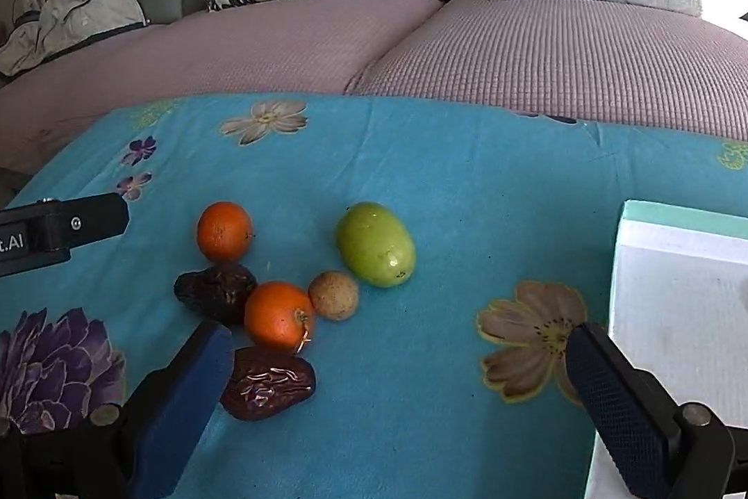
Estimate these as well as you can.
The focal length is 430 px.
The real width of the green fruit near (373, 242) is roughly 0.047 metres.
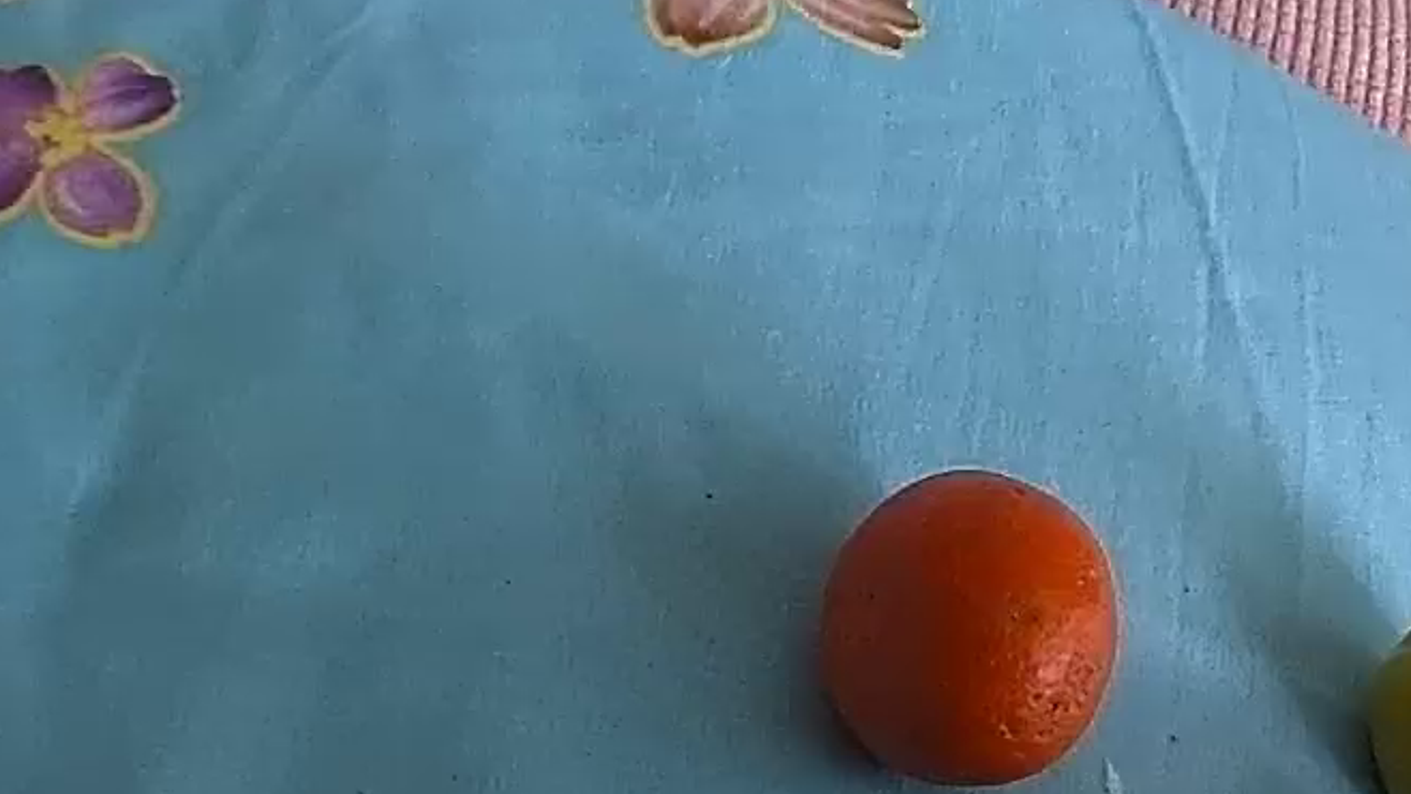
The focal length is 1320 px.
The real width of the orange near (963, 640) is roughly 0.037 metres.
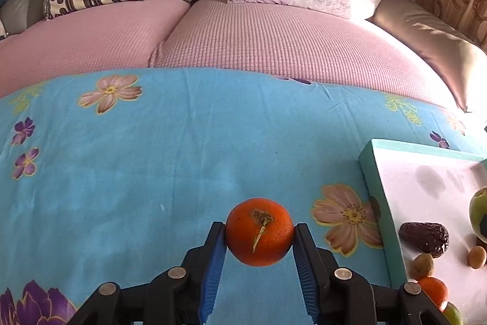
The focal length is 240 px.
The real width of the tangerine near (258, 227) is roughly 0.033 metres.
